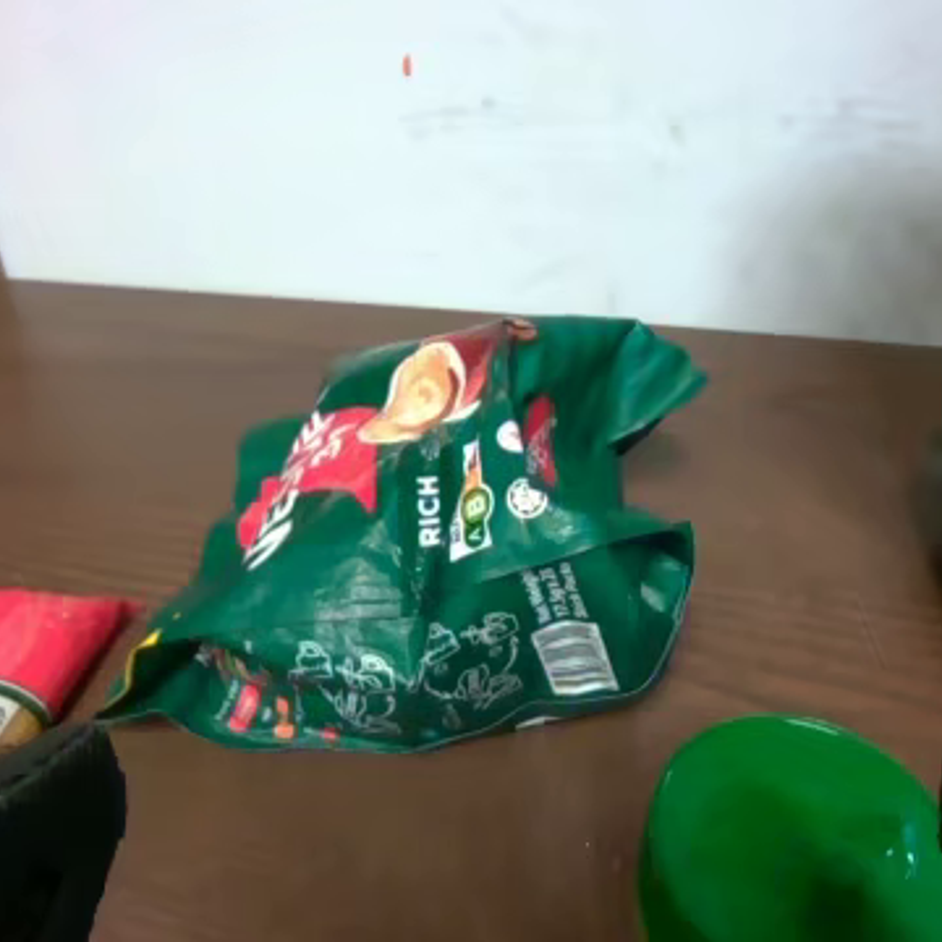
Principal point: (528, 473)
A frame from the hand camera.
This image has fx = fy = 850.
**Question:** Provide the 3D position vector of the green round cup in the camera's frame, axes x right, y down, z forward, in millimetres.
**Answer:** (57, 81, 180)

